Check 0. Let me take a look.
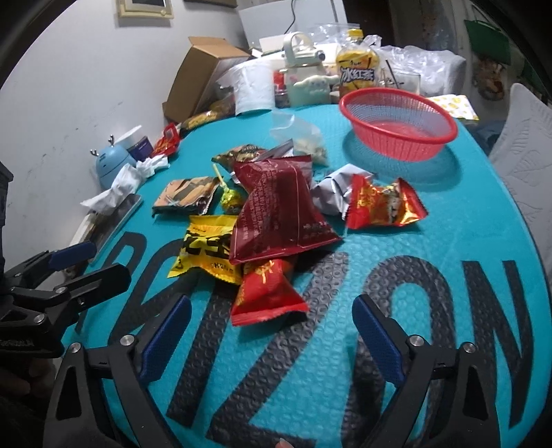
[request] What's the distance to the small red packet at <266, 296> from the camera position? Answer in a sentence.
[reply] The small red packet at <266, 296> lies at roughly 5.3 in from the camera.
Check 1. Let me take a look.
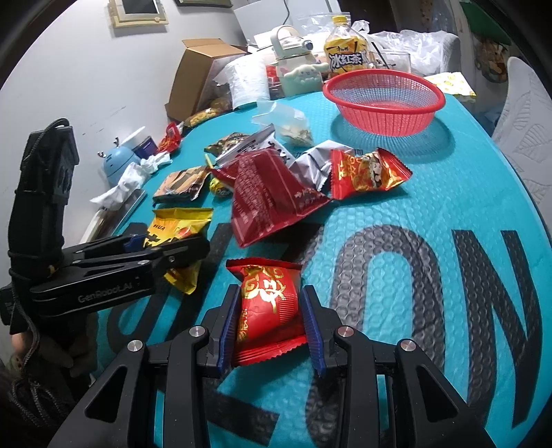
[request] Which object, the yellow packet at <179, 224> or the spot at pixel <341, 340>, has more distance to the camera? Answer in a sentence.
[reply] As for the yellow packet at <179, 224> and the spot at pixel <341, 340>, the farther away is the yellow packet at <179, 224>.
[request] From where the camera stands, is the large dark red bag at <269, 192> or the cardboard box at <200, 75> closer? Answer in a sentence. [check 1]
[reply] The nearer to the camera, of the large dark red bag at <269, 192> and the cardboard box at <200, 75>, is the large dark red bag.
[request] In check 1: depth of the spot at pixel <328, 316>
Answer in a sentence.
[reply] The camera depth at the spot at pixel <328, 316> is 3.5 in.
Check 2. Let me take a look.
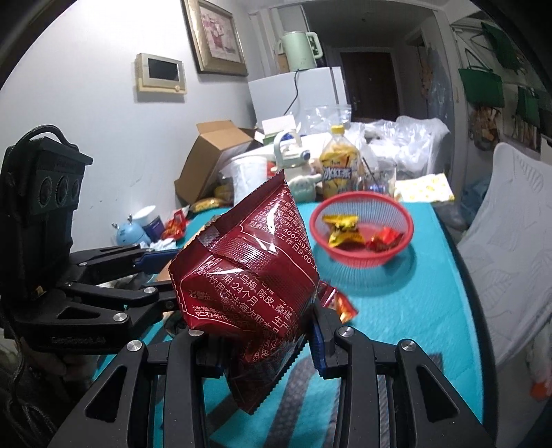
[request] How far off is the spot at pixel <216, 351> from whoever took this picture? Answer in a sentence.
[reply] In camera coordinates, the spot at pixel <216, 351> has a depth of 2.8 in.
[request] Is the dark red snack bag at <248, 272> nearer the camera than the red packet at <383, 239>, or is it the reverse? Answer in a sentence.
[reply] Comparing the dark red snack bag at <248, 272> and the red packet at <383, 239>, the smaller distance from the camera belongs to the dark red snack bag.
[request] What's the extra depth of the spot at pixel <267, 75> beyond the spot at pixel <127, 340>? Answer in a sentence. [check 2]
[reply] Seen from the camera, the spot at pixel <267, 75> lies further off than the spot at pixel <127, 340> by about 51.3 in.
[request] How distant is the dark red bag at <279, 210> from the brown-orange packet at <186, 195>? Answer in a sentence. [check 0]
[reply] The real-world distance between the brown-orange packet at <186, 195> and the dark red bag at <279, 210> is approximately 5.9 in.
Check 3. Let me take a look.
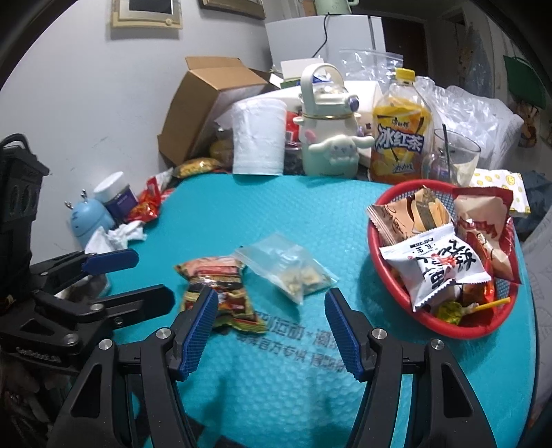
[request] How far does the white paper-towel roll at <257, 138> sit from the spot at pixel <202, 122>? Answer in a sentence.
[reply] The 3D distance between the spot at pixel <202, 122> and the white paper-towel roll at <257, 138> comes to 6.2 in.
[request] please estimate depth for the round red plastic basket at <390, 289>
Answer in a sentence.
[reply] Along the camera's viewing axis, the round red plastic basket at <390, 289> is 5.2 in out.
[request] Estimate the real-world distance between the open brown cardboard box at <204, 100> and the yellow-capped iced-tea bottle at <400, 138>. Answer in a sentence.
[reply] As the crow flies, the open brown cardboard box at <204, 100> to the yellow-capped iced-tea bottle at <400, 138> is 13.7 in.
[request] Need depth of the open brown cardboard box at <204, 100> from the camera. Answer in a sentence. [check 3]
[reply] Relative to the camera, the open brown cardboard box at <204, 100> sits at a depth of 13.1 in.
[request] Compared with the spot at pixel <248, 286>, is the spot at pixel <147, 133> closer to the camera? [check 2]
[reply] no
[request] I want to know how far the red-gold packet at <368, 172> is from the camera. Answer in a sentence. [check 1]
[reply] The distance from the camera to the red-gold packet at <368, 172> is 6.5 in.
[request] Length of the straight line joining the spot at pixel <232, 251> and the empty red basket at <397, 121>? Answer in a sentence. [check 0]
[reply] The spot at pixel <232, 251> and the empty red basket at <397, 121> sit about 13.9 in from each other.
